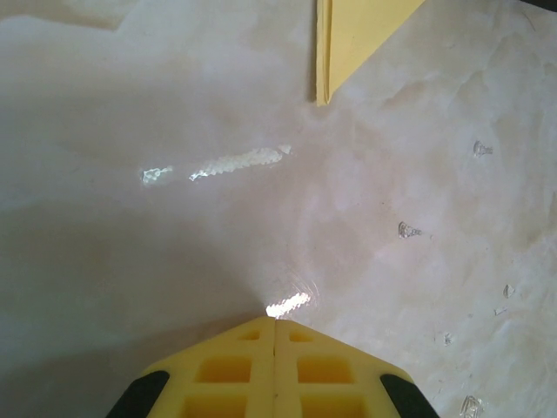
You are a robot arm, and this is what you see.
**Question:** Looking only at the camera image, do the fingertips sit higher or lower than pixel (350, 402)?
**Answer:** Higher

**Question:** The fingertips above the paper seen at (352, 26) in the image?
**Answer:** No

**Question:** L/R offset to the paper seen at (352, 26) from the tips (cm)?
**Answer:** Right by 2.2 centimetres

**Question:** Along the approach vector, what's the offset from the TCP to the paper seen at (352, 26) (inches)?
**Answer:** About 1.7 inches

